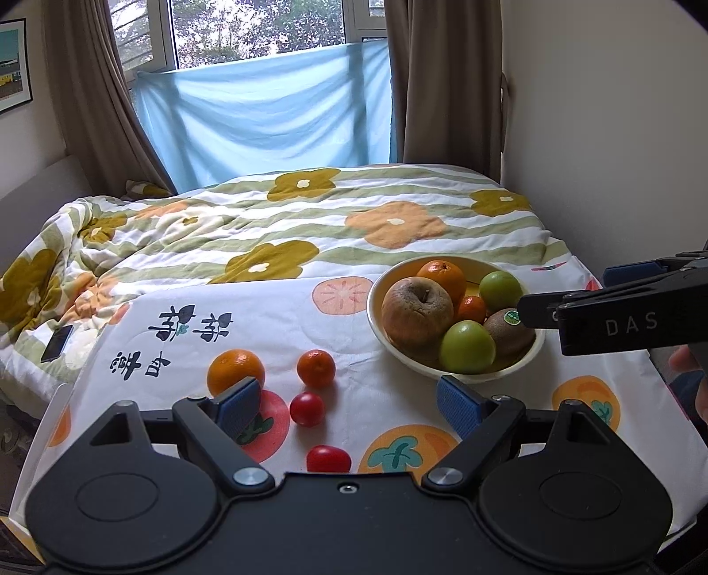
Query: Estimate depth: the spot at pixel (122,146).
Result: approx. 127.2 cm
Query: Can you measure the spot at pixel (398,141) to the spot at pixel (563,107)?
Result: approx. 81.2 cm
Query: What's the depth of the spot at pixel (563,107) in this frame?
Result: approx. 78.4 cm
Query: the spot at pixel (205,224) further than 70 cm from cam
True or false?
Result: true
